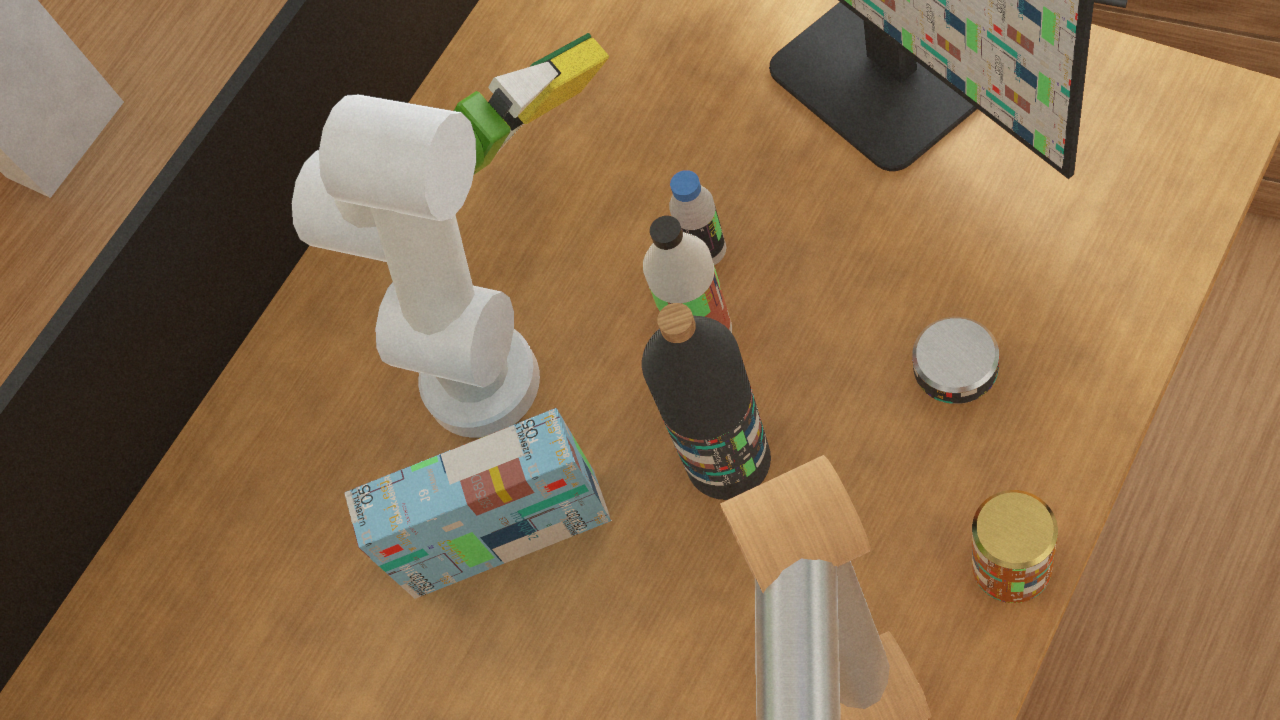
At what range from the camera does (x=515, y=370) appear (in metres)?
1.567

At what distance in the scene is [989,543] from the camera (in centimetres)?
130.9

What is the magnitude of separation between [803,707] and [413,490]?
0.467 m

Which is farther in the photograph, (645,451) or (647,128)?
(647,128)

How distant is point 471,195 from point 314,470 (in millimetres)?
368

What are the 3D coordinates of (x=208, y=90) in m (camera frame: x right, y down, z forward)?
(-0.855, -0.534, 2.936)

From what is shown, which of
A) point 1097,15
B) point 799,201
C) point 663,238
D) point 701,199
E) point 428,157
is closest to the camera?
point 428,157

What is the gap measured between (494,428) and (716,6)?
59.2 cm

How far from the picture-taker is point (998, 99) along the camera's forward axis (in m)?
1.476

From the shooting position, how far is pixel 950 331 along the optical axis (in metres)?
1.489

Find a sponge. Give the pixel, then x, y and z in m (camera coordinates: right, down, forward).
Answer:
(571, 78), at (-0.072, -0.297, 1.561)

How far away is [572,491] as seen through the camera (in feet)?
4.656

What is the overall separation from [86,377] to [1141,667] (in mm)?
1470

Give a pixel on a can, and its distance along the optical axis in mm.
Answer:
(955, 360), 1474 mm

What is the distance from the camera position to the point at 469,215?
1710 mm

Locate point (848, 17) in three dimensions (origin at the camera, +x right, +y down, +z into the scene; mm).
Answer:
(241, -397, 1716)

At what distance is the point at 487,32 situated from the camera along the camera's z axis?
1.826 metres

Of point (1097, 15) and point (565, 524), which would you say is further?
point (1097, 15)

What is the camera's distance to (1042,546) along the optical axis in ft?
4.260
